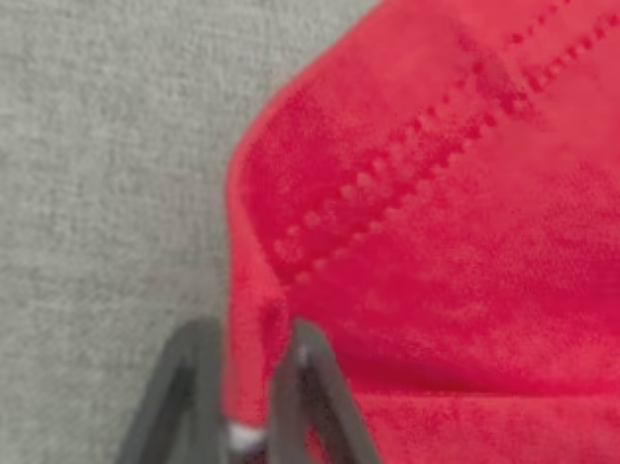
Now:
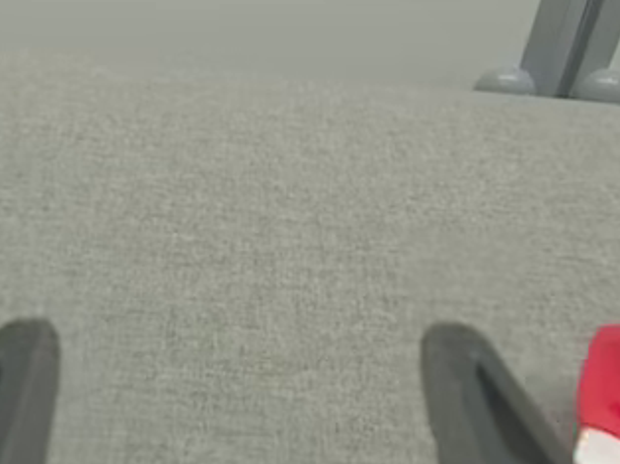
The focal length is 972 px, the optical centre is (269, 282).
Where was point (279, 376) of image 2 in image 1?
out of view
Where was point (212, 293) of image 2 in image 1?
out of view
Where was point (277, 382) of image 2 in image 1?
out of view
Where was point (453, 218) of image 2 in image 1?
out of view
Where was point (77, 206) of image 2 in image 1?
out of view
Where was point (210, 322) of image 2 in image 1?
out of view
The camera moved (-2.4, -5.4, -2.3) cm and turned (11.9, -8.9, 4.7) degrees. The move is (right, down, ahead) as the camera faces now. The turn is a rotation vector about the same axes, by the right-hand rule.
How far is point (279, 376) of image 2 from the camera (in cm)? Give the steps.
Match in image 1: out of view, so can't triangulate
Estimated depth ~ 20.6 cm
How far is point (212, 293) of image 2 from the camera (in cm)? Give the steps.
Match in image 1: out of view, so can't triangulate
Estimated depth ~ 22.6 cm
